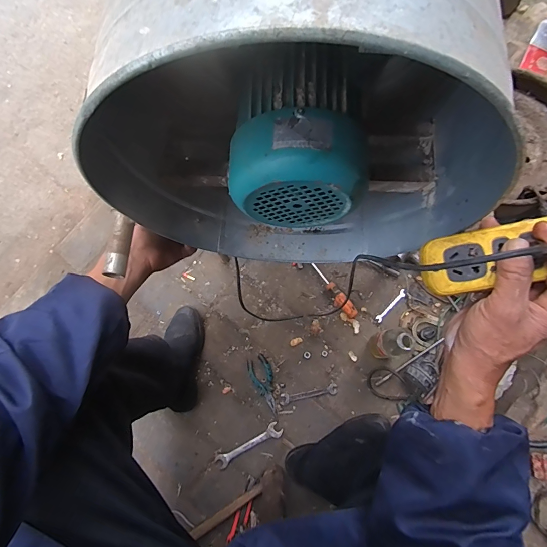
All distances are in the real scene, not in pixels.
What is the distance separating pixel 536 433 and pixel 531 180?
0.604m

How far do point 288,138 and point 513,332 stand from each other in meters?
0.250

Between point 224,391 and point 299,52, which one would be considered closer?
point 299,52

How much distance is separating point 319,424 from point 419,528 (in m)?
0.562

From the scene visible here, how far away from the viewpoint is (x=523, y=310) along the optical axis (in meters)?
0.287

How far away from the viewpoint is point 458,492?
301mm

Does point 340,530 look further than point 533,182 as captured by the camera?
No

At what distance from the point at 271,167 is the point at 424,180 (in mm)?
235

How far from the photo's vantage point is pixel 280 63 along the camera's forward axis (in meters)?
0.314

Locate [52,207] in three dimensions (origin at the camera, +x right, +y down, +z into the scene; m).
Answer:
(-0.833, -0.248, 1.294)

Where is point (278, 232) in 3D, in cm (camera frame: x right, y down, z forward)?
(0.8, -6.5, 55.0)

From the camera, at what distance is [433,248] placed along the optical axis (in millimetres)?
325

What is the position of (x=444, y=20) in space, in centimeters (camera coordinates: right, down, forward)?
(8.9, -13.2, 17.9)

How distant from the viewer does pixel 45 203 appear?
131.0cm

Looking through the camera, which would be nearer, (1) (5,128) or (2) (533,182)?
(2) (533,182)

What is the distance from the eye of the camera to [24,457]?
0.324 m

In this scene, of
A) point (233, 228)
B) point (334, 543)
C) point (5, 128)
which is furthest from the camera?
point (5, 128)

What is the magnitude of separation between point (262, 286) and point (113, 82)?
77.9cm

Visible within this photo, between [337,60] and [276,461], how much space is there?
2.765ft

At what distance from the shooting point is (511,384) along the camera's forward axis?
0.771m

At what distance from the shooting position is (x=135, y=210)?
1.334ft

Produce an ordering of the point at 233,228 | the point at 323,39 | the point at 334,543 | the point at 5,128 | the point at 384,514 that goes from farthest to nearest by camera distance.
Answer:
the point at 5,128, the point at 233,228, the point at 334,543, the point at 384,514, the point at 323,39

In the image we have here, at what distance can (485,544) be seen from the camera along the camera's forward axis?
294 millimetres
